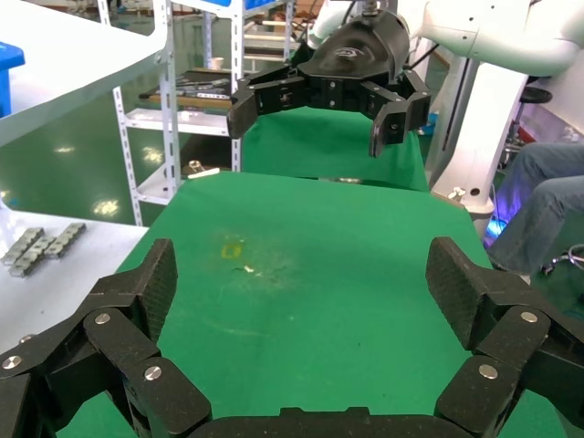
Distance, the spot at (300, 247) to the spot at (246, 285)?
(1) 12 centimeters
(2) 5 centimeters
(1) 12 centimeters
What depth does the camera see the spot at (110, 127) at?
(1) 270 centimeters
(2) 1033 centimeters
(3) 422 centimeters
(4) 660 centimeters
(1) 270 centimeters
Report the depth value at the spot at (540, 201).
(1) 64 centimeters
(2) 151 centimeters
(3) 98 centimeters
(2) 151 centimeters
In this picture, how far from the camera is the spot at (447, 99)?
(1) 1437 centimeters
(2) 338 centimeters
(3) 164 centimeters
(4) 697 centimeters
(3) 164 centimeters
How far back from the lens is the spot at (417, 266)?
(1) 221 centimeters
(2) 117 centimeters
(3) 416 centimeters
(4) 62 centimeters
(4) 62 centimeters
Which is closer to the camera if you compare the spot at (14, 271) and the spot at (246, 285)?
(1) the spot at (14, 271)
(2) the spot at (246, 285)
(2) the spot at (246, 285)
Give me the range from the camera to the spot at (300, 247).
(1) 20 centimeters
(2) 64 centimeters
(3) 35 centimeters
(2) 64 centimeters
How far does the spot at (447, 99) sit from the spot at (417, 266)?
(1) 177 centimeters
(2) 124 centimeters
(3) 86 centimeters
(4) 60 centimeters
(2) 124 centimeters
